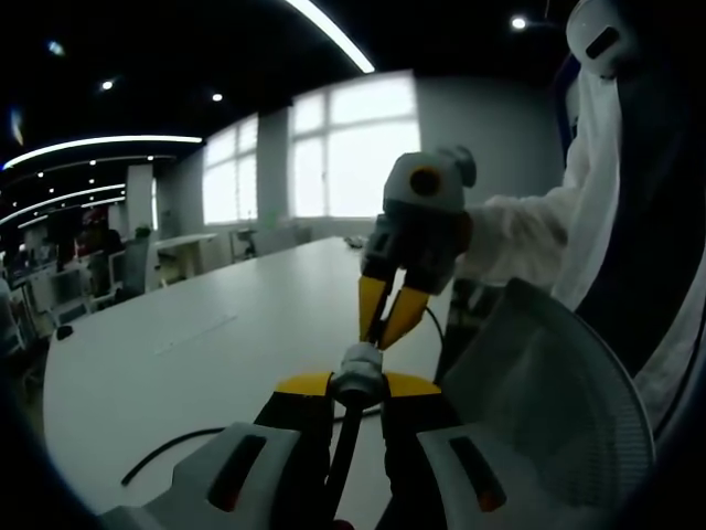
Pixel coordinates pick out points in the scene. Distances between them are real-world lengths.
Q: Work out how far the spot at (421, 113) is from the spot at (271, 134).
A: 193.4cm
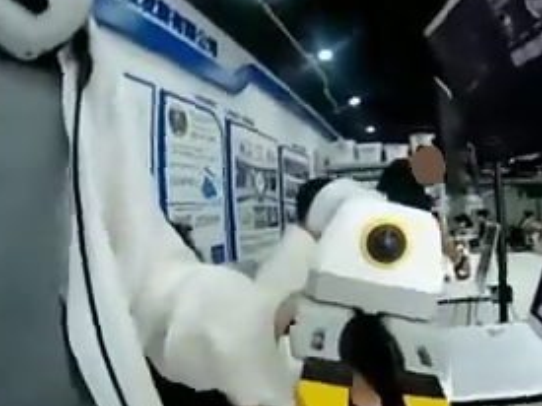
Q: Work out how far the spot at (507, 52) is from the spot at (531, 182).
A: 471.9cm
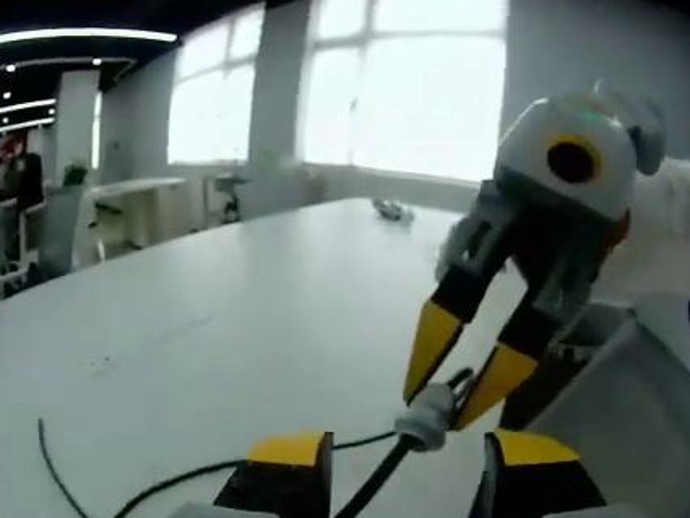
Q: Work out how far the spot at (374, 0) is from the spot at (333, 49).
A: 53.5cm
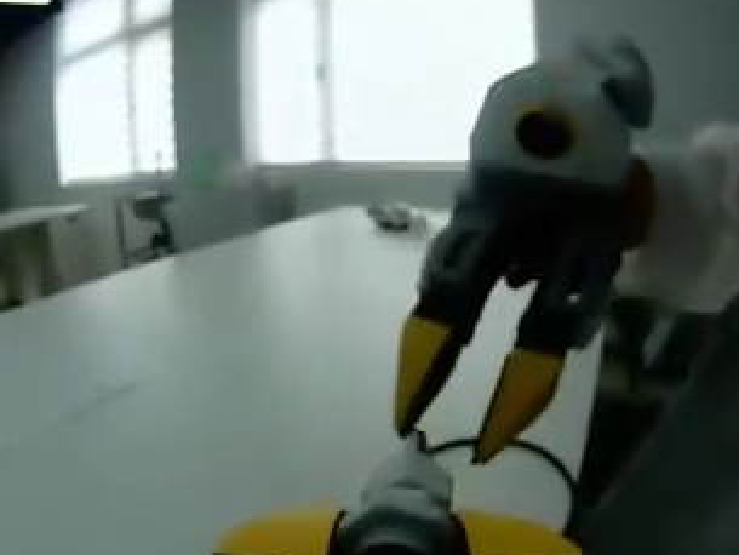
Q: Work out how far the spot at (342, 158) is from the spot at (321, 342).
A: 203.8cm
